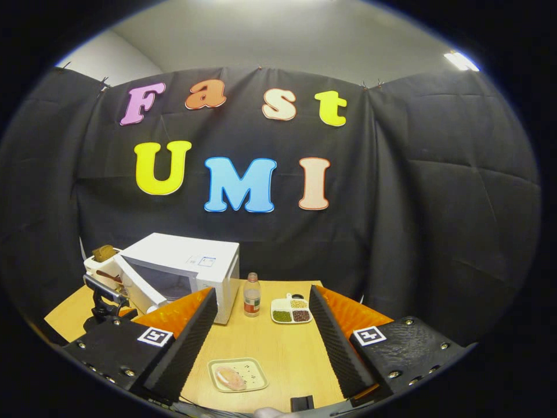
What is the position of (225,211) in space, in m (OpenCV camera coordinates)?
(-0.260, 0.014, 0.886)

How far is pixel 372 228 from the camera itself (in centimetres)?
96.0

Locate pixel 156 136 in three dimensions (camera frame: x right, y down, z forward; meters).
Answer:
(-0.632, -0.447, 0.761)

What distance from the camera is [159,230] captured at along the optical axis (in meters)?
0.829

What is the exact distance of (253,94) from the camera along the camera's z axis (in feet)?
2.748

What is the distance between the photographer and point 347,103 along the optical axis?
3.027ft

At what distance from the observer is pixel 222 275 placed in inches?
18.37

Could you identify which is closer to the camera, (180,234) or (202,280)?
(202,280)

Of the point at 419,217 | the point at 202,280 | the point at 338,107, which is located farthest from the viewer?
the point at 338,107

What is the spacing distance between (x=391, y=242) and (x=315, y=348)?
25.67 inches

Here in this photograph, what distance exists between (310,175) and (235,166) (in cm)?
38.5

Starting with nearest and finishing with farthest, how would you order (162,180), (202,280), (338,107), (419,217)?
1. (202,280)
2. (419,217)
3. (162,180)
4. (338,107)

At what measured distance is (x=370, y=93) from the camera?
0.885m

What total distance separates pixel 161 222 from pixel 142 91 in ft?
3.065

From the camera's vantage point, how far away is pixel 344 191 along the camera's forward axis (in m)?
0.975

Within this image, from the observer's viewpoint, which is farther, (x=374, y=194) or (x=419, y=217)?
(x=374, y=194)

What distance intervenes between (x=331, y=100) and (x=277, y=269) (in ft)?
3.799

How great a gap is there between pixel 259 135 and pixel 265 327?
956 millimetres

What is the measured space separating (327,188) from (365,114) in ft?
2.032

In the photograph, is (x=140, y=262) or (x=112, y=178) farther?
(x=112, y=178)

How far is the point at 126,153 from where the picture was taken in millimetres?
726

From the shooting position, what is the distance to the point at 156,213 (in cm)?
81.7

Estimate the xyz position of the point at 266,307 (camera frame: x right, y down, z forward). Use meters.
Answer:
(-0.039, 0.439, 0.634)
